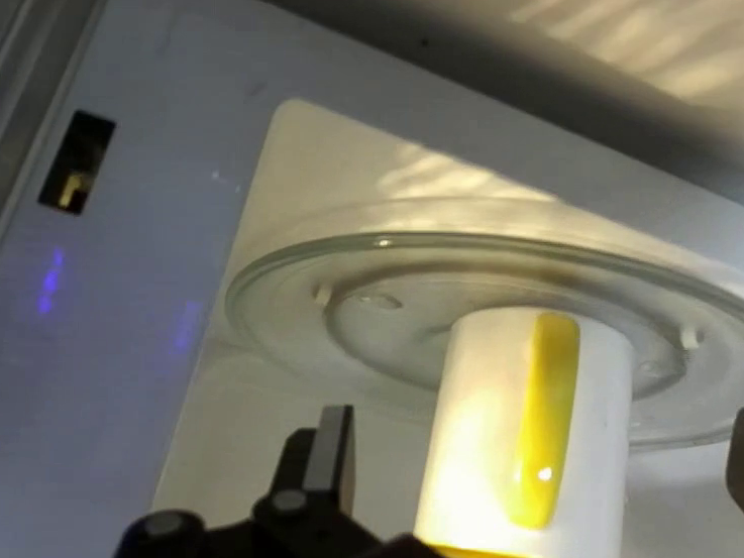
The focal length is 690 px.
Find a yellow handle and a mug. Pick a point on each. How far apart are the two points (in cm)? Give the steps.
Yellow handle: pixel (550, 416), depth ≈ 26.3 cm
Mug: pixel (485, 437), depth ≈ 26.6 cm
Gap in the image plane ≈ 2.6 cm
Depth gap = 26.6 - 26.3 = 0.3 cm
Distance = sqrt(gap in the image plane^2 + depth gap^2) = sqrt(2.6^2 + 0.3^2) = 2.6 cm
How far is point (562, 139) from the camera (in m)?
0.23
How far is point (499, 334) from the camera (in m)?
0.28
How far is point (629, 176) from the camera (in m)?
0.23
